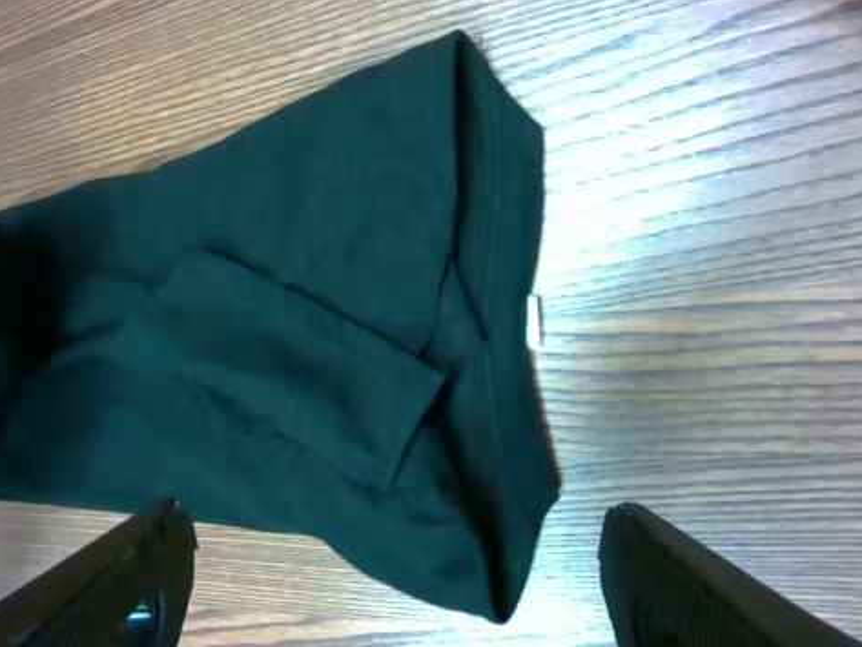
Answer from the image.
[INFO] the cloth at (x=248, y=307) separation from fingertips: 23.4 centimetres
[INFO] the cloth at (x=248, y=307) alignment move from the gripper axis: left by 7.9 centimetres / down by 5.4 centimetres
